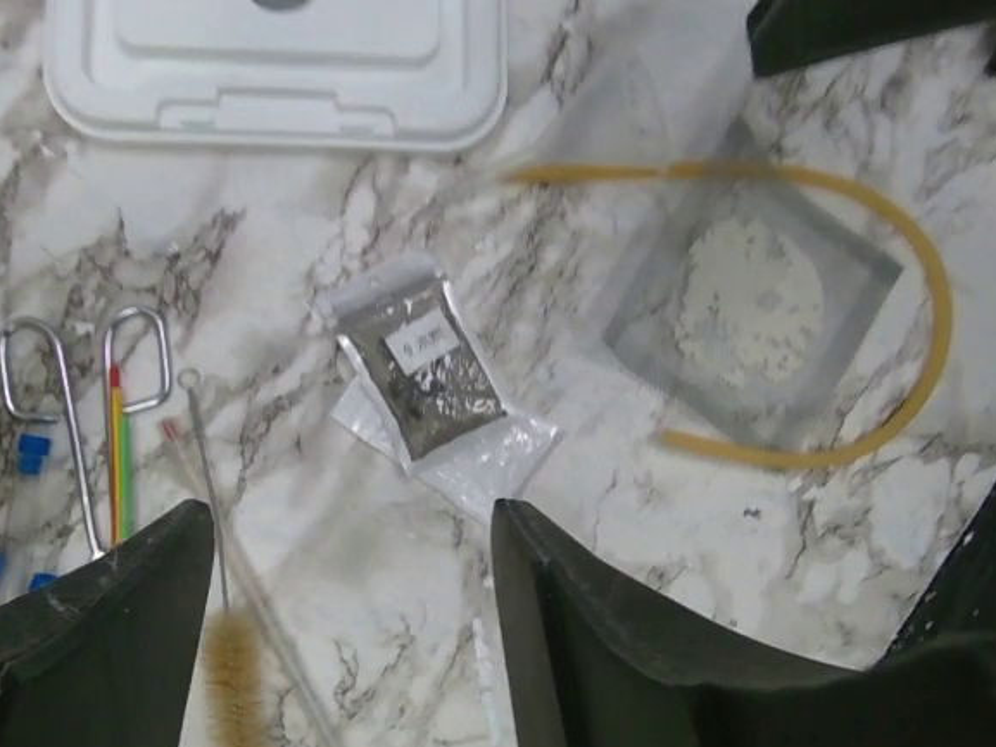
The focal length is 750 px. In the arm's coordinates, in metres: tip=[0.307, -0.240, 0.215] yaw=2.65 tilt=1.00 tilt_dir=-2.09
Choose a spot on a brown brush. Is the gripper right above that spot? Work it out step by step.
Brown brush: at (235, 642)
Going straight down, the gripper lands at: (348, 517)
Offset right in the image: about -0.050 m
Offset up in the image: about -0.056 m
Image right, in the arm's axes = (cos(yaw), sin(yaw)) = (cos(2.65), sin(2.65)) = (-0.882, 0.472)
Image up, in the arm's axes = (-sin(yaw), cos(yaw)) = (-0.472, -0.882)
Move = offset right * image right + offset up * image up = -0.050 * (-0.882, 0.472) + (-0.056) * (-0.472, -0.882) = (0.071, 0.026) m
New position = tip + move = (0.307, -0.240) + (0.071, 0.026) = (0.378, -0.214) m
Distance to move = sqrt(0.071^2 + 0.026^2) = 0.076 m
Lined up (within 0.02 m)? 0.076 >= 0.02, so no
